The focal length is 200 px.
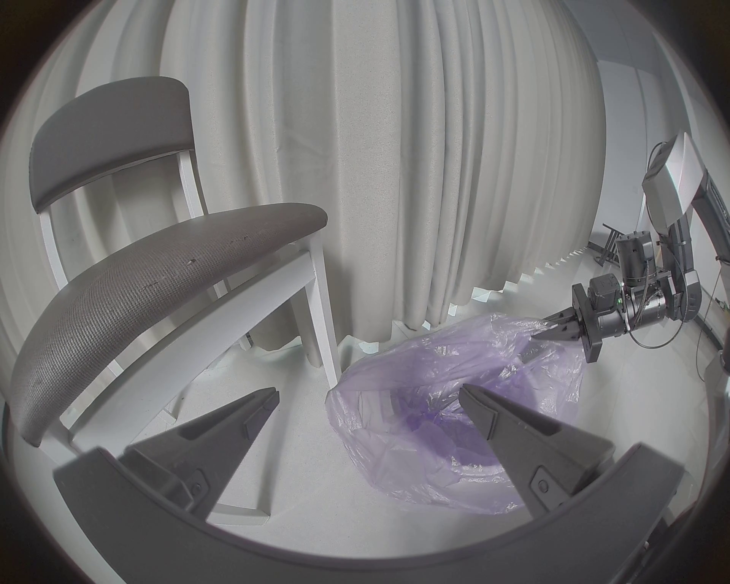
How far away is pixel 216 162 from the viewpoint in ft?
0.97

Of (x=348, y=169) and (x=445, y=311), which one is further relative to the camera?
(x=445, y=311)

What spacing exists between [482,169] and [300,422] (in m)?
0.85

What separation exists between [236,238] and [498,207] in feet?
2.72

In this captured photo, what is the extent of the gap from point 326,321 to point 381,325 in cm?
27.7

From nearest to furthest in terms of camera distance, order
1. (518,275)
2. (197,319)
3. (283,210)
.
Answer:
(197,319)
(283,210)
(518,275)

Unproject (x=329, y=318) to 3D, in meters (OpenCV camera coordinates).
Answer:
(-0.057, 0.043, 0.328)

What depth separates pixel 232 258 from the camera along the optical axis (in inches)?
5.16

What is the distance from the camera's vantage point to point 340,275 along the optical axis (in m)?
0.51

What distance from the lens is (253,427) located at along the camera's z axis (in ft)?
0.23

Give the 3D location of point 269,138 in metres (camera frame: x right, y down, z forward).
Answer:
(-0.151, -0.246, 0.248)

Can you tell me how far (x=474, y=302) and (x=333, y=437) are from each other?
0.76 metres

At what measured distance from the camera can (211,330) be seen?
0.14 meters

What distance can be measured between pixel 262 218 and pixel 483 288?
3.029 feet

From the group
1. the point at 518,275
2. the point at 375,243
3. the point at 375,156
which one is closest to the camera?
the point at 375,156

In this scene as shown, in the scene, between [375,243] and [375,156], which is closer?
[375,156]

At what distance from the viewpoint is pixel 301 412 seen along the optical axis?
0.43 m

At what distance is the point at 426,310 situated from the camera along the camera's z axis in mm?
627

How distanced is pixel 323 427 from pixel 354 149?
2.017 feet

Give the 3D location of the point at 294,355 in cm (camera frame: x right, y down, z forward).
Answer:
(-21.6, 19.8, 58.7)

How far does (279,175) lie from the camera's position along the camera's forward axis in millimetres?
279

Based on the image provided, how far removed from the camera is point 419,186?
0.43 m

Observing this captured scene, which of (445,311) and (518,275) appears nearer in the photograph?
(445,311)
